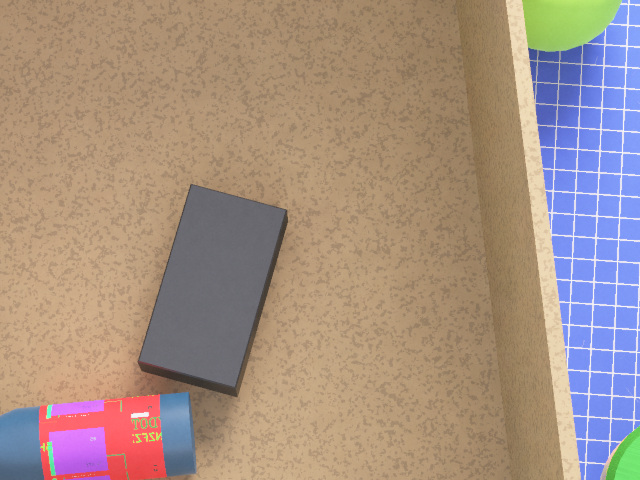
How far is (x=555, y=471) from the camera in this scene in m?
0.965

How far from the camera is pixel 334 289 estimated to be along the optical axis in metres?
1.177

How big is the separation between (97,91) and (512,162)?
284 mm

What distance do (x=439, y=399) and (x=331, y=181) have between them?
133 millimetres

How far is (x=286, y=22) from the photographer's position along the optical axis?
3.973 ft

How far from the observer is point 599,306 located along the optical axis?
1.179 m

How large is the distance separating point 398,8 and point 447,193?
0.109 m

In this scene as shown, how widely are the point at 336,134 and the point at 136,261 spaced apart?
0.426 feet

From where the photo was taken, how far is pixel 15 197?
3.897ft

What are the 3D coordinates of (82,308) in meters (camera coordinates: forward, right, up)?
(1.174, -0.128, -0.037)

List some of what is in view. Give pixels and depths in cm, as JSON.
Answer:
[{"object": "box", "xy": [213, 290], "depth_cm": 114.6}]

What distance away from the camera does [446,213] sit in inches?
46.73

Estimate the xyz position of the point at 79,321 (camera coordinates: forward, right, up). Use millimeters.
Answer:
(1173, -129, -44)

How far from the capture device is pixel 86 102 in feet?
3.937

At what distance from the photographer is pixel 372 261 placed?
1.181 meters
